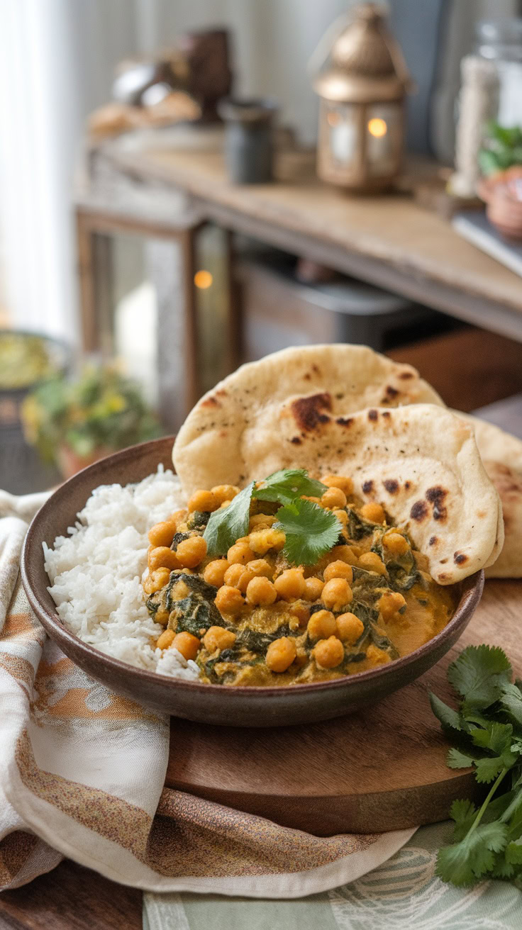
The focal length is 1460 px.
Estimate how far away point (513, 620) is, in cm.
78.2
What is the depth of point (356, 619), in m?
0.671
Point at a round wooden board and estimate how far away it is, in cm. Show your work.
Location: (347, 751)
Edges: (171, 787), (520, 673)
Apparent span = √((520 - 171)² + (787 - 673)²) = 367 px
True span ≈ 17.1 cm
Distance from the camera = focal length · true span / apparent span = 1460 · 17.1 / 367 = 68.0 cm
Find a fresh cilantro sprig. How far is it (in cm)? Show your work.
Location: (290, 517)
Edges: (208, 520), (334, 515)
Apparent span = √((334 - 208)² + (520 - 515)²) = 126 px
True span ≈ 6.2 cm
Distance from the camera = focal length · true span / apparent span = 1460 · 6.2 / 126 = 71.8 cm
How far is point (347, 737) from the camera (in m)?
0.695
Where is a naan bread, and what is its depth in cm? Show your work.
Location: (352, 446)
Edges: (209, 393), (500, 504)
Apparent span = √((500 - 209)² + (504 - 393)²) = 311 px
True span ≈ 16.9 cm
Distance from the camera = focal length · true span / apparent span = 1460 · 16.9 / 311 = 79.3 cm
